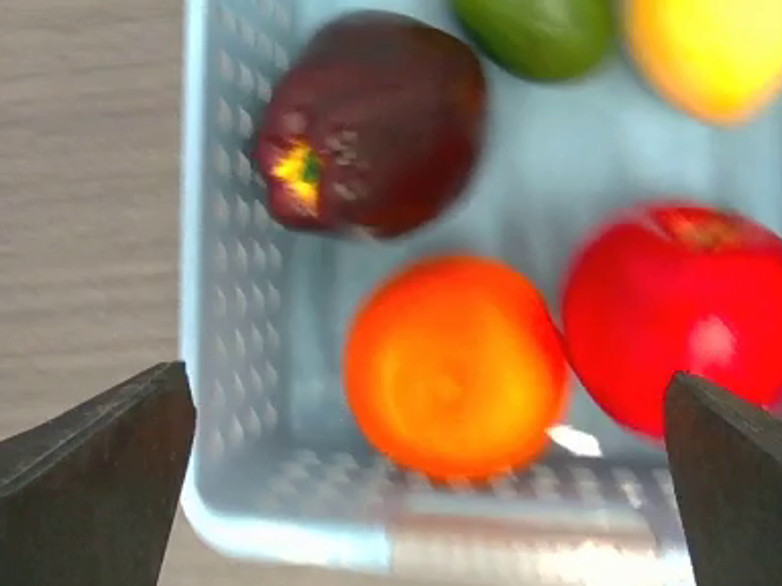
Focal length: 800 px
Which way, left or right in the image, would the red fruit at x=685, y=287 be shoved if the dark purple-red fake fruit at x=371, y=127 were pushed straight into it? Right.
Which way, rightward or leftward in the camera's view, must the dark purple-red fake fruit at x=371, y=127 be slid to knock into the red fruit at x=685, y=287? Rightward.
